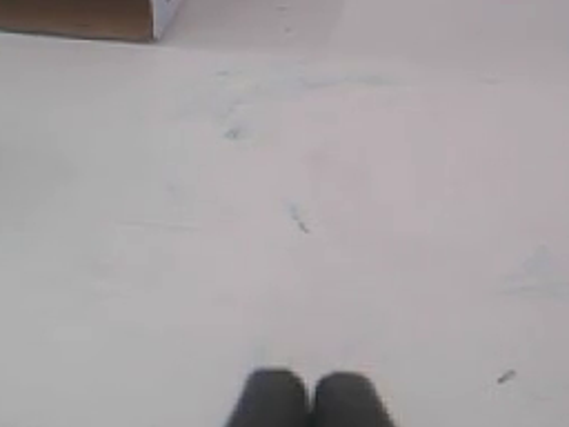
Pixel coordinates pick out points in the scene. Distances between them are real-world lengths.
**Judging from the image, how far is the spot at pixel x=416, y=58 from the spot at pixel x=183, y=361?**
approximately 23.1 cm

**How far does the camera sit from the spot at pixel x=350, y=310?**
approximately 39.1 cm

**Is the spot at pixel x=183, y=361 or is the spot at pixel x=410, y=34 the farther one from the camera?**
the spot at pixel x=410, y=34

**What's the 3D distance the spot at pixel x=410, y=34 to the spot at pixel x=503, y=167?**
approximately 12.6 cm

**Camera-to-spot at pixel x=170, y=147 range?**
approximately 47.7 cm

